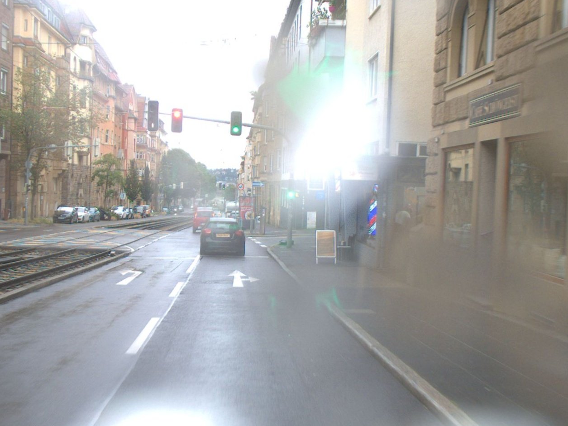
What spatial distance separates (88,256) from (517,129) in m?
20.6

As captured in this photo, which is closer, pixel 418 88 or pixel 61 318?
pixel 61 318

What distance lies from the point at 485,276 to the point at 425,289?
288cm

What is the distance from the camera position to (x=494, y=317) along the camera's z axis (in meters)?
11.0

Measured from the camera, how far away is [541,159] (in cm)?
1199

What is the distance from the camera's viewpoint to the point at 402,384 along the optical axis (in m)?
6.96

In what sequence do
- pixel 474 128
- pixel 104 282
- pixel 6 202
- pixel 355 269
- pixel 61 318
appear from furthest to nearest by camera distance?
pixel 6 202, pixel 355 269, pixel 104 282, pixel 474 128, pixel 61 318

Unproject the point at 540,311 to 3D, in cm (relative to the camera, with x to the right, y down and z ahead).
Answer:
(363, 133, 1049)

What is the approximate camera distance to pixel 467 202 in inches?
612

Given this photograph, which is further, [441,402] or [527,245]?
[527,245]

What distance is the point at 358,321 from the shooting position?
1052 centimetres

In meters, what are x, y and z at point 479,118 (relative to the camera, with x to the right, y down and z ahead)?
(3.51, -1.61, 13.31)

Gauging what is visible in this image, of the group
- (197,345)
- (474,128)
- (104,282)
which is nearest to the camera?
(197,345)

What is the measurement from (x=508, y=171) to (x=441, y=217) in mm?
3696

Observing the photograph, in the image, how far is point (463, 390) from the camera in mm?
6356

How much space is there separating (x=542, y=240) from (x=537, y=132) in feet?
5.33

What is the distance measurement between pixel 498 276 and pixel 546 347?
3.59 m

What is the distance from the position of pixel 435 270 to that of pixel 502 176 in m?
4.12

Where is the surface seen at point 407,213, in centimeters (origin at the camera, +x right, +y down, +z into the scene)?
(389, 1, 2336)

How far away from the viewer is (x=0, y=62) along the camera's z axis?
53.6m

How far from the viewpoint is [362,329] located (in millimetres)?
9812

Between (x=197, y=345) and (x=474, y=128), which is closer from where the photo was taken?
(x=197, y=345)

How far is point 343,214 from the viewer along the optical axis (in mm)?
29344
